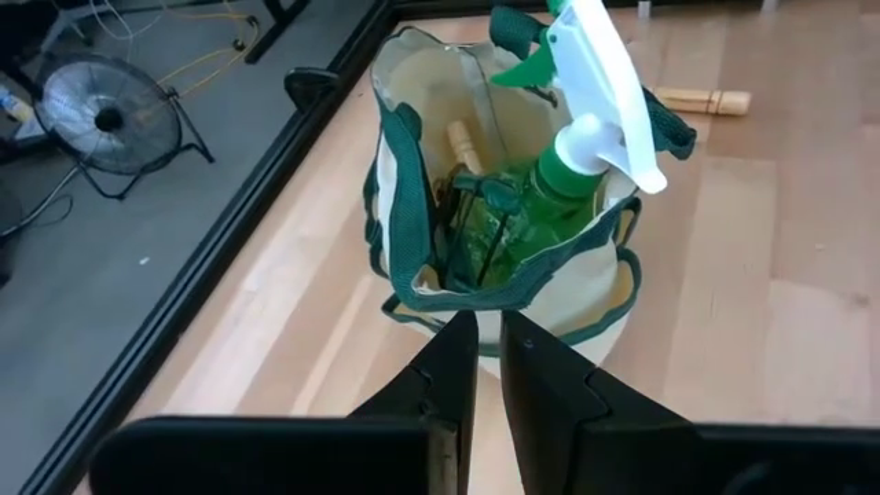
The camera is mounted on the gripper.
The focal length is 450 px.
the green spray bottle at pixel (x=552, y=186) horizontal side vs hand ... Right
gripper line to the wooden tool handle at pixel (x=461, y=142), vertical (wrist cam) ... Up by 2cm
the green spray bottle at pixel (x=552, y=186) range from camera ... 21cm
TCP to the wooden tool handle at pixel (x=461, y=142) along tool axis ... 24cm
